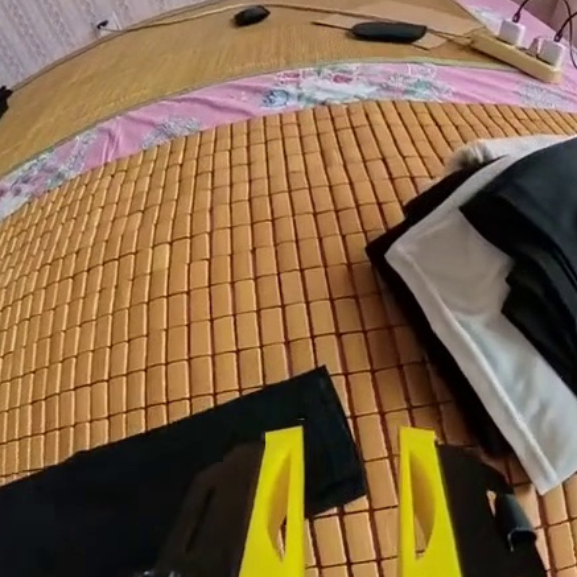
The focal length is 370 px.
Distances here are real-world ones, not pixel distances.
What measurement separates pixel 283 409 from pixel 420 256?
172 mm

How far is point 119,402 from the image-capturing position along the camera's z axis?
34.7 cm

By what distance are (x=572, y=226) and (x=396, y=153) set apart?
290 millimetres

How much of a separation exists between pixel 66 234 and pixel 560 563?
27.88 inches

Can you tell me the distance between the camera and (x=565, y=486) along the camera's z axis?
21.8 cm

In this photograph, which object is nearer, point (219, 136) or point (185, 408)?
point (185, 408)

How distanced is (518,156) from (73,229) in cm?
55.1

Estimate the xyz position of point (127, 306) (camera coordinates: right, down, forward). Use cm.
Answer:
(-18.2, 1.1, 41.4)

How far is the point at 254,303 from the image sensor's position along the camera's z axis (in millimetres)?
378

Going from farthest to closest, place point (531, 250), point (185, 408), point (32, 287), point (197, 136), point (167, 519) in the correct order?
1. point (197, 136)
2. point (32, 287)
3. point (185, 408)
4. point (167, 519)
5. point (531, 250)

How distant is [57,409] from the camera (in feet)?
1.192

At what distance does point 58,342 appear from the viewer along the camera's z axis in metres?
0.413

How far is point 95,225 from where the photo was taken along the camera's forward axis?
1.688 feet

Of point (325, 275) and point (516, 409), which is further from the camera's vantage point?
point (325, 275)

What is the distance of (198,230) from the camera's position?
45.3cm

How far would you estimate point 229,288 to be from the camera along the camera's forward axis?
394 mm

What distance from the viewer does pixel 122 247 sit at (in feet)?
1.537

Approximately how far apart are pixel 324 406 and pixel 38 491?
0.311m

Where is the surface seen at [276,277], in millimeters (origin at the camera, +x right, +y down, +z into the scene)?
(-12, -11, 391)

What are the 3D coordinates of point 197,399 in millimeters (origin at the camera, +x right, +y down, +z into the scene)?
(-86, 97, 329)

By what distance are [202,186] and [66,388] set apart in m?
0.295

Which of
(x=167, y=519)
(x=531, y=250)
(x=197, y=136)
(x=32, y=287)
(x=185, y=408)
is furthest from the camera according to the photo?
(x=197, y=136)

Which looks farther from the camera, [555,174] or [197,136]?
[197,136]
